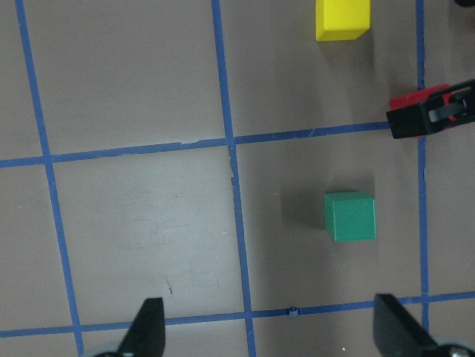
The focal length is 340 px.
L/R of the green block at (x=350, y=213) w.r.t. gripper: right
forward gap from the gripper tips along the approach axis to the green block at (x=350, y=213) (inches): 9
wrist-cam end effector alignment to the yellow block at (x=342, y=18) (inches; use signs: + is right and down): 4, -8
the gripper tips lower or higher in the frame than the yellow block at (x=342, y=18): lower
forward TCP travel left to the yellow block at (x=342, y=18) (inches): 9
